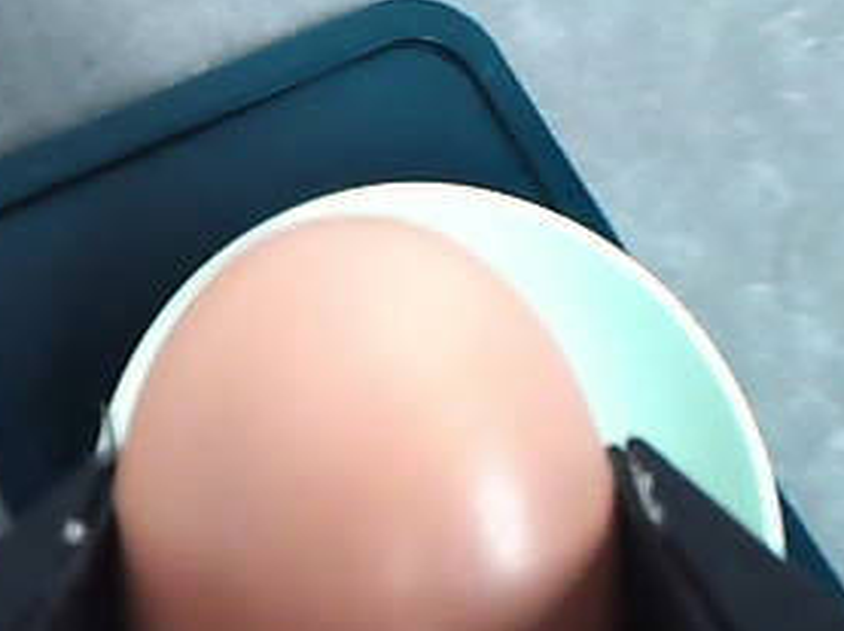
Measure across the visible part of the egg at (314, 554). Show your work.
Physical size ≈ 3.9 cm
Edge pixels: (123, 554), (613, 554)
Size in pixels = 613 - 123 = 490 px
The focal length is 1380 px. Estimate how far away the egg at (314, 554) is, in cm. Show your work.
Depth = focal length * physical size / size in pixels = 1380 * 3.9 / 490 = 11.0 cm
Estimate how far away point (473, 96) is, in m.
0.38
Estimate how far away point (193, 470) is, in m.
0.11
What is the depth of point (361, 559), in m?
0.10
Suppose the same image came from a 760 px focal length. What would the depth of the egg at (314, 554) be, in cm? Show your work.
Depth = focal length * physical size / size in pixels = 760 * 3.9 / 490 = 6.0 cm
